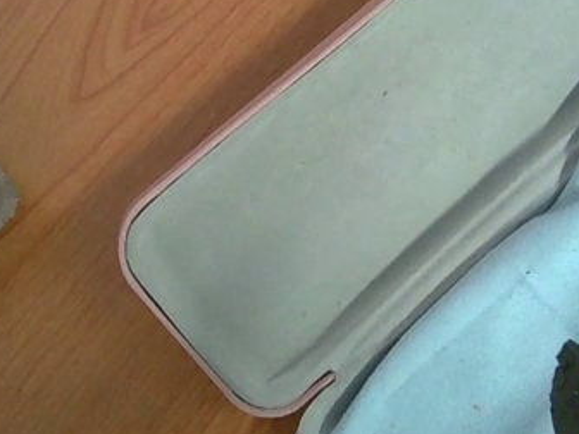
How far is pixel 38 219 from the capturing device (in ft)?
0.707

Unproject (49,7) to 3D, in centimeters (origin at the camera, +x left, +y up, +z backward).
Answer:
(9.0, 7.8, -23.9)

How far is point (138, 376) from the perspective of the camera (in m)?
0.199

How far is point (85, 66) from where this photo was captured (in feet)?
0.756

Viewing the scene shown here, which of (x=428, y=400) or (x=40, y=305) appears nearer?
(x=428, y=400)

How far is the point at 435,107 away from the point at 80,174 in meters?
0.115

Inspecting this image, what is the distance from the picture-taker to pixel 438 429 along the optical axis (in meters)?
0.174

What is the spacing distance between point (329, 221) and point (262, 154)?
0.091 feet

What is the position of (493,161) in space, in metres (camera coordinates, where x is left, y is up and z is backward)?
(-0.058, 0.017, -0.200)

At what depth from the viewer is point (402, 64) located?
7.44 inches

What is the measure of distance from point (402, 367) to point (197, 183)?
0.226 ft

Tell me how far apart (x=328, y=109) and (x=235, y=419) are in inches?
3.53

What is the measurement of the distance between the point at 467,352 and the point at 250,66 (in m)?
0.112

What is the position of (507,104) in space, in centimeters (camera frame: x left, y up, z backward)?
(-6.3, 3.3, -20.0)

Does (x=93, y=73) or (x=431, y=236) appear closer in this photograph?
(x=431, y=236)

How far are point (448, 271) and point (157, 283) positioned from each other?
7.6 cm

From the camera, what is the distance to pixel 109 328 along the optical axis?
204 millimetres

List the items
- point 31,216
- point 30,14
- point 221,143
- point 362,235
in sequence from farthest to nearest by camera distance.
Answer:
point 30,14 → point 31,216 → point 362,235 → point 221,143

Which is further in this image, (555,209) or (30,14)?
(30,14)

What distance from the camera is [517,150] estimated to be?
0.201 metres

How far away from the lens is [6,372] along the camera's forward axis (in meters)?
0.202

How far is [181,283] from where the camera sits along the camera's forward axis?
6.91 inches

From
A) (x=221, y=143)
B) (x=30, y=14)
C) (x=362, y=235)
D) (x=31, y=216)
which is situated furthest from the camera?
(x=30, y=14)
